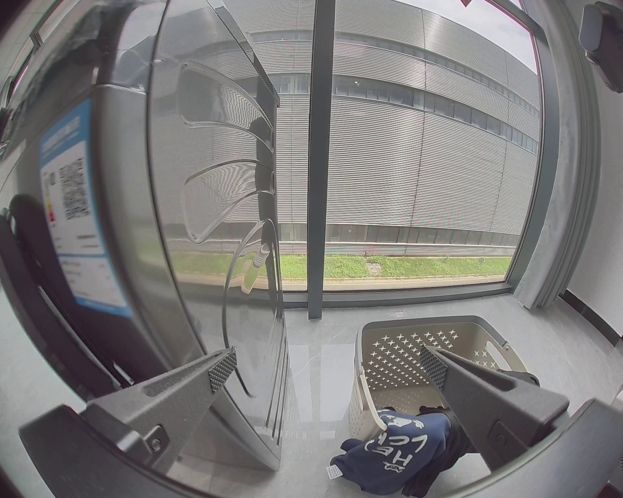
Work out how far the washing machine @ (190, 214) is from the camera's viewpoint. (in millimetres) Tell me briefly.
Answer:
Maybe 124 mm.
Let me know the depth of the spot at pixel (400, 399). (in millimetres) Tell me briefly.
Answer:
The spot at pixel (400, 399) sits about 501 mm away.
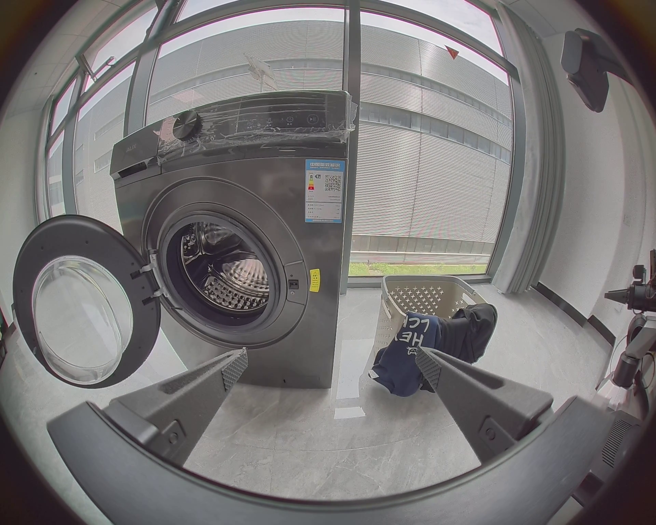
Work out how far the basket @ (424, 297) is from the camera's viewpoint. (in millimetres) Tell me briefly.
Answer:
Maybe 717 mm.
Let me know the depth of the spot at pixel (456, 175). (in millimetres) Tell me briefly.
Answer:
The spot at pixel (456, 175) sits about 1022 mm away.
